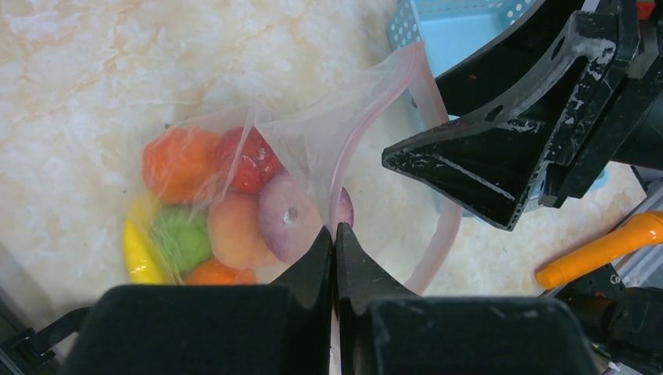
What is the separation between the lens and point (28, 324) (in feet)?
1.06

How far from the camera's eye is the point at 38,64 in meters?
0.35

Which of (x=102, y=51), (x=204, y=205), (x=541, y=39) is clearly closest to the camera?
(x=541, y=39)

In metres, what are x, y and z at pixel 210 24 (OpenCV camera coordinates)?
(-0.151, -0.194, 0.400)

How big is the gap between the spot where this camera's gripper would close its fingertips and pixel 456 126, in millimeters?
76

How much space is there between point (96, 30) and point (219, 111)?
0.15 meters

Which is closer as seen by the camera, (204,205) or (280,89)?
(204,205)

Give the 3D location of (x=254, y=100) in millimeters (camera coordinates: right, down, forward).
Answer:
(-98, -104, 402)

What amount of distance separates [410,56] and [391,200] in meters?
0.28

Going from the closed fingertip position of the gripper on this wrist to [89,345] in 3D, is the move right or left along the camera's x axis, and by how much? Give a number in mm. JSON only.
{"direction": "left", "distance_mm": 23}

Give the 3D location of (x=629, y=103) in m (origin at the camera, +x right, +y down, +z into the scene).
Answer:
(0.102, -0.029, 0.116)

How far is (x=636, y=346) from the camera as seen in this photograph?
352 mm

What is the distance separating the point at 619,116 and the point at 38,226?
45.7 cm

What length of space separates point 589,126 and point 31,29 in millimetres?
493

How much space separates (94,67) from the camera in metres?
0.36

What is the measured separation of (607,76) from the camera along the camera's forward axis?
10.7cm

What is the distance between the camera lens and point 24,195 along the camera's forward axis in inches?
13.10

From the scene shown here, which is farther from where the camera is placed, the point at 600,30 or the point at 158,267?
the point at 158,267

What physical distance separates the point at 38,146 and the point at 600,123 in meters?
0.46

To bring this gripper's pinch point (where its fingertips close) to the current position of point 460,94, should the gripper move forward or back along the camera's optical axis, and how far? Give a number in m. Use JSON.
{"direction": "forward", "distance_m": 0.069}

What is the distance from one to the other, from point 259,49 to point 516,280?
459 millimetres

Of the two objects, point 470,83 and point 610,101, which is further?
point 470,83

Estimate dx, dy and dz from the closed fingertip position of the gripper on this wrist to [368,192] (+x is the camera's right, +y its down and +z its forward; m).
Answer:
(0.040, -0.013, 0.277)

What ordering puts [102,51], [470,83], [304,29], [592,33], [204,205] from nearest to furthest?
[592,33], [470,83], [204,205], [102,51], [304,29]

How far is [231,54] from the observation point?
40.2 centimetres

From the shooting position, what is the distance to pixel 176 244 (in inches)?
12.13

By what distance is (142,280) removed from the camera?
1.022ft
